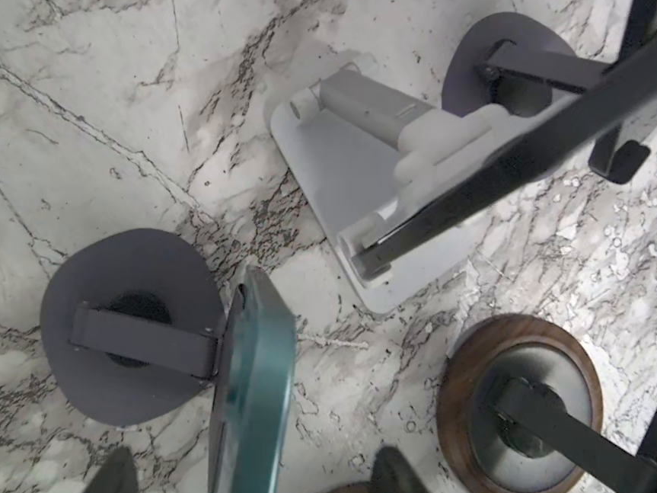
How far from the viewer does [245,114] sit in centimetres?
24.5

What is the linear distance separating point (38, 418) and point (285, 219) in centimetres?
14.5

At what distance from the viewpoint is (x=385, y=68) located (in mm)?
266

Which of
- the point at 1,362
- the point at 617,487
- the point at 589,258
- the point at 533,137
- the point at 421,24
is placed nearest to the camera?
the point at 533,137

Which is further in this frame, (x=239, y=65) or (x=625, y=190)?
(x=625, y=190)

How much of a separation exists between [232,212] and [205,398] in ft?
0.280

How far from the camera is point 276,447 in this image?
0.067 metres

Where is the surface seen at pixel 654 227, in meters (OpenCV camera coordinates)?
(0.181, -0.013, 0.323)

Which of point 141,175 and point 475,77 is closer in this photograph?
point 141,175

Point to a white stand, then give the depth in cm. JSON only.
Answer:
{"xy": [361, 161], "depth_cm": 25.6}

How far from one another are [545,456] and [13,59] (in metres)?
0.318

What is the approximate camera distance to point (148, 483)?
9.66 inches

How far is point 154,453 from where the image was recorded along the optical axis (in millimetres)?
245

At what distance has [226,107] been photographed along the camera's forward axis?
0.242 metres

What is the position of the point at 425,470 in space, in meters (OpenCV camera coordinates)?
(0.047, 0.106, 0.290)

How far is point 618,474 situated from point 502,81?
174 millimetres

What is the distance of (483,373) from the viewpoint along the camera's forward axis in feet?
0.933

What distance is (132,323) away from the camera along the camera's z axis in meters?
0.214
